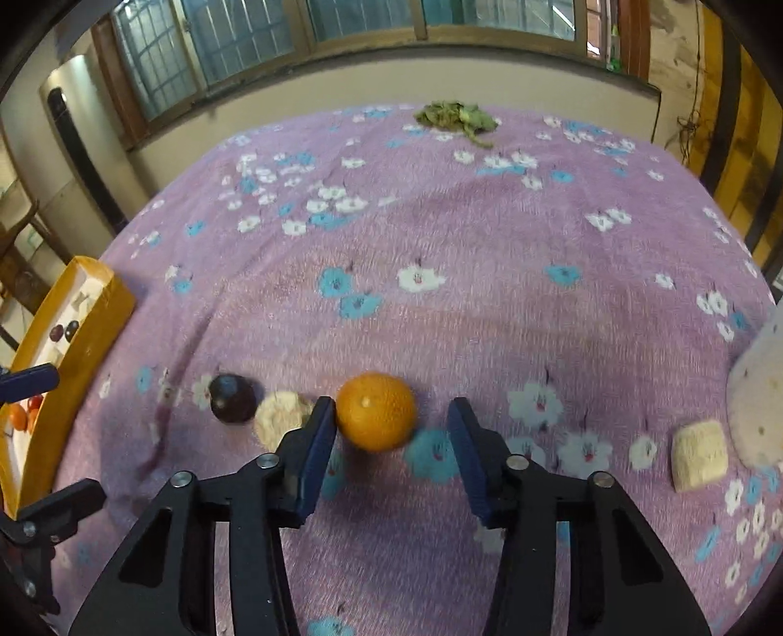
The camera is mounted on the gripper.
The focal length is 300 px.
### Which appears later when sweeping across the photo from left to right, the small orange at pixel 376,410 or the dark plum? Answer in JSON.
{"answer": "the small orange"}

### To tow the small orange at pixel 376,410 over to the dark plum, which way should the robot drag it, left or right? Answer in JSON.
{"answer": "left"}

